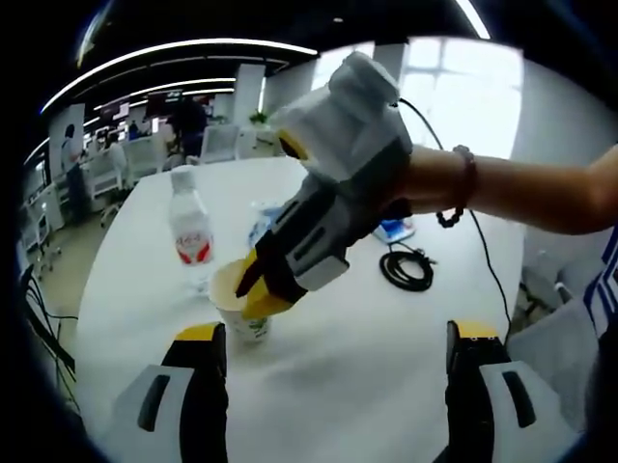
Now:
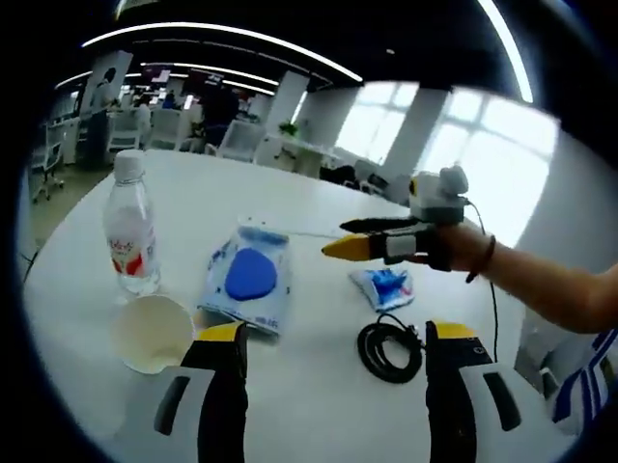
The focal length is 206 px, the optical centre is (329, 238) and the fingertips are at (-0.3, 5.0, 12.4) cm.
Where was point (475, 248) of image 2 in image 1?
[450, 175]
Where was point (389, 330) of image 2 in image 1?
[401, 255]
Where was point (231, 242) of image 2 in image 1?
[258, 223]
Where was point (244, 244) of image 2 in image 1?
[269, 220]
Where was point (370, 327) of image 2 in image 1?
[386, 256]
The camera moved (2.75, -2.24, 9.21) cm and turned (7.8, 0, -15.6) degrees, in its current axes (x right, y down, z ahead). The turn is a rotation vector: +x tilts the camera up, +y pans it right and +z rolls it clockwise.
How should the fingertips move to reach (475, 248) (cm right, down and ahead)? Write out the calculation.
Same point in image 1: (450, 175)
Lens distortion: too large to triangulate
Depth: about 20.6 cm
Right of the camera: about 17.9 cm
Down from the camera: about 1.3 cm
From the fingertips = (right, down, depth) - fingertips = (17.9, 1.3, 20.6) - (-0.3, 5.0, 12.4) = (18.2, -3.7, 8.2) cm
If I closed now, would that point be between the fingertips? no
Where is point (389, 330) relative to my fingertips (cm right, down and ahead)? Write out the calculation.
Same point in image 1: (401, 255)
Lens distortion: too large to triangulate
Depth: about 29.4 cm
Right of the camera: about 9.6 cm
Down from the camera: about 14.7 cm
From the fingertips = (right, down, depth) - fingertips = (9.6, 14.7, 29.4) - (-0.3, 5.0, 12.4) = (9.9, 9.7, 17.0) cm
If I closed now, would that point be between the fingertips? no
